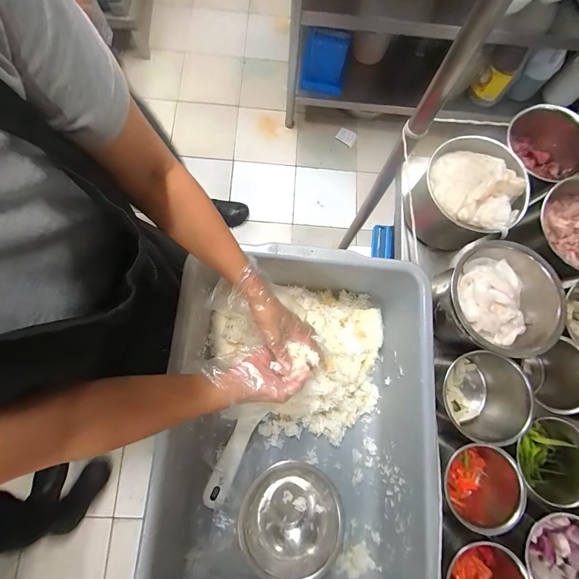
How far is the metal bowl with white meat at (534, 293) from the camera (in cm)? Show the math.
Edge pixels: (432, 297), (564, 297)
Real span ~ 21.3 cm
Span in the image = 564 - 432 = 132 px
Focal length ~ 290 px
Distance from the camera = focal length * real span / span in the image = 290 * 21.3 / 132 = 46.8 cm
